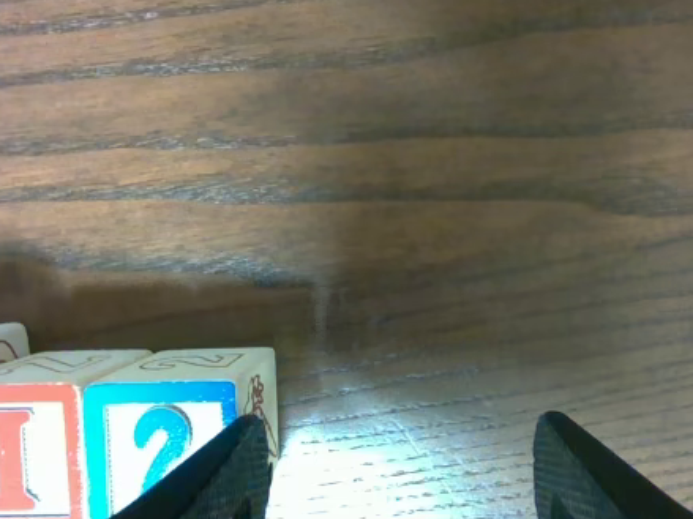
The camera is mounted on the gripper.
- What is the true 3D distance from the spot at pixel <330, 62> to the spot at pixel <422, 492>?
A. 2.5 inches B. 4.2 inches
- B
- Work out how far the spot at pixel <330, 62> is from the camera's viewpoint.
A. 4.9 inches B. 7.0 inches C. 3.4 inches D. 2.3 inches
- A
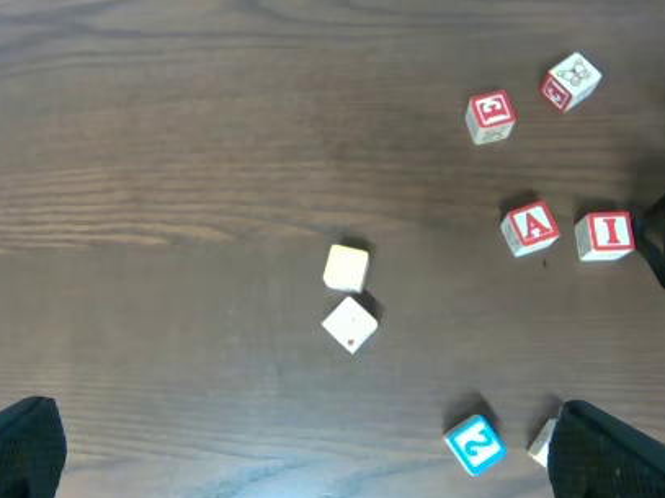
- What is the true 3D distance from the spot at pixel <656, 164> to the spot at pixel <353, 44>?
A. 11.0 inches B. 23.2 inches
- A
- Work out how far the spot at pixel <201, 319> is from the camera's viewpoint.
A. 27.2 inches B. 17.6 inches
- B
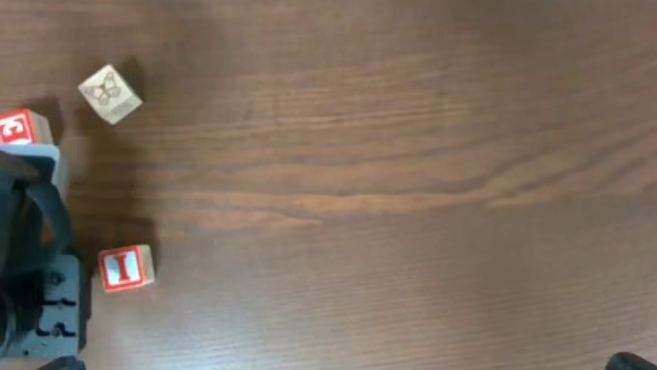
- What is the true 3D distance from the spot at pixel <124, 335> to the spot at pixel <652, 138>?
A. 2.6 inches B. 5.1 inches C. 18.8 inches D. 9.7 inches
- C
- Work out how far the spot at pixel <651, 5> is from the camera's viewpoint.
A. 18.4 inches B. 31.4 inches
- A
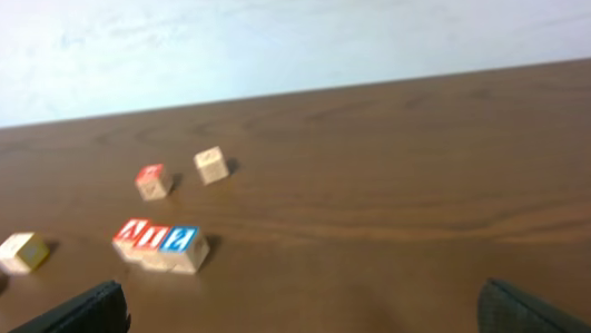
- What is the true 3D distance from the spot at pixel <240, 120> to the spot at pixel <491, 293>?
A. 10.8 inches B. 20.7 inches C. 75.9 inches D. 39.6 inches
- B
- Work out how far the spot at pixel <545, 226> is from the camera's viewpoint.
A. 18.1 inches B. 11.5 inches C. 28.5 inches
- B
